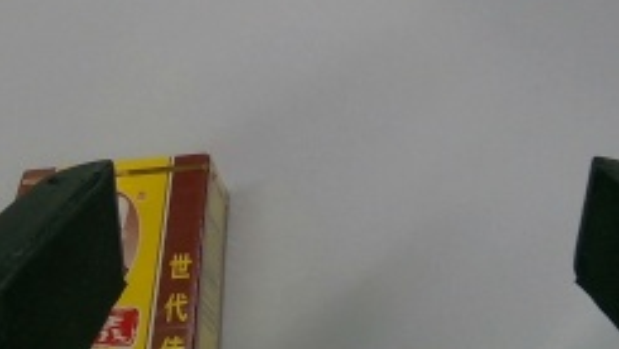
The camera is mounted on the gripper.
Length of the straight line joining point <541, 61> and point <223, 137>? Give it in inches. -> 4.5 inches
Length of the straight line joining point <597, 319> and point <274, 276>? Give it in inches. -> 3.4 inches
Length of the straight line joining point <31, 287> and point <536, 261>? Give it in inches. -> 5.2 inches
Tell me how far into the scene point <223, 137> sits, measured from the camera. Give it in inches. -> 7.6 inches
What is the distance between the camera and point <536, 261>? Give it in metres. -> 0.156 metres
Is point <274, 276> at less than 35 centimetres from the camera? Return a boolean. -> True
